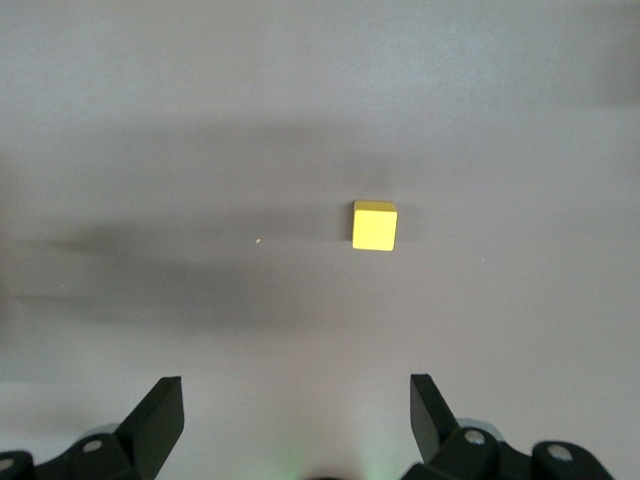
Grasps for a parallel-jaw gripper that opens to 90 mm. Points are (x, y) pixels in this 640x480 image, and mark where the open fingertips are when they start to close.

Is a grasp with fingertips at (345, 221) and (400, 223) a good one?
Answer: Yes

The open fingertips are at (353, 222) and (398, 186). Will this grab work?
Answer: No

